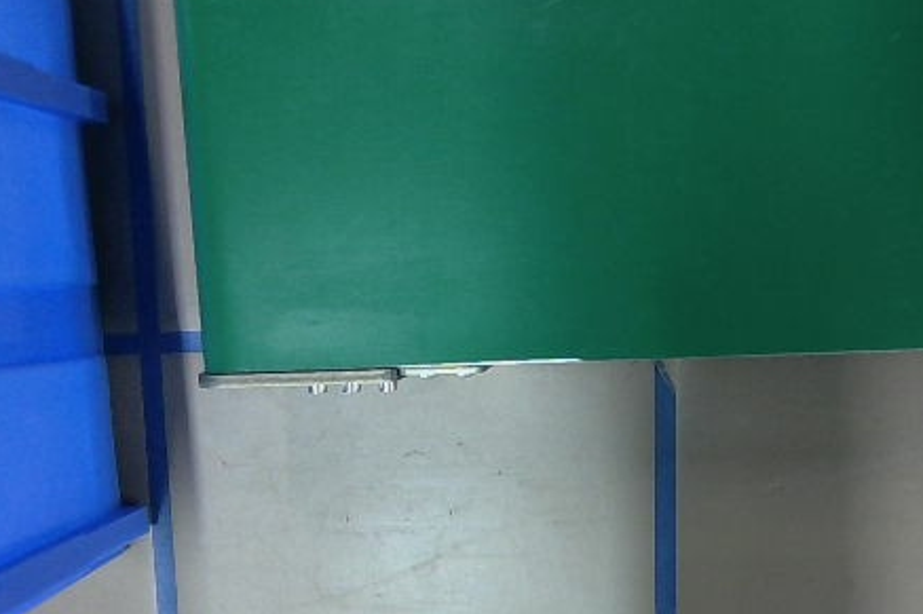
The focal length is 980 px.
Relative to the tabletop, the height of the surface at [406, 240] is 7 cm.
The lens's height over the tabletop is 45 cm.
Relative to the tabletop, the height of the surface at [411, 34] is 7 cm.
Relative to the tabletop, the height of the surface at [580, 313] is 7 cm.
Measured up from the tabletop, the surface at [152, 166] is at 0 cm.
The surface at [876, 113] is 7 cm above the tabletop.
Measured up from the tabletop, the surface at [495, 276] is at 7 cm.
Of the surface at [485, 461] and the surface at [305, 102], the surface at [305, 102] is higher.
